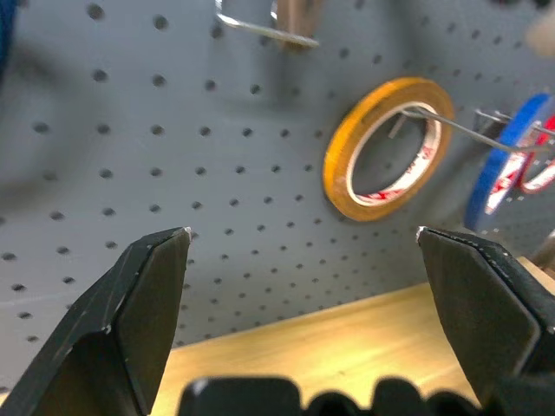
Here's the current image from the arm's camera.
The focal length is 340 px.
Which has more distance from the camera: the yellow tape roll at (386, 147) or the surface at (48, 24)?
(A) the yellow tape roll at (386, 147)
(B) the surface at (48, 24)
A
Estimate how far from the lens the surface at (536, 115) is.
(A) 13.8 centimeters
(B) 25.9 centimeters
B
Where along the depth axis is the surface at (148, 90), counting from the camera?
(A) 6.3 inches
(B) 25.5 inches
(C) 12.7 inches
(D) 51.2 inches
A
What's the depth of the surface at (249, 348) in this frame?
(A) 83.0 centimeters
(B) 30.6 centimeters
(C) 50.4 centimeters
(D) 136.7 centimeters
B
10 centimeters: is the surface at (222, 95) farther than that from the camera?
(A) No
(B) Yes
B
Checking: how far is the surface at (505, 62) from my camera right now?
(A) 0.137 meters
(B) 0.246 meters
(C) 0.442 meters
B
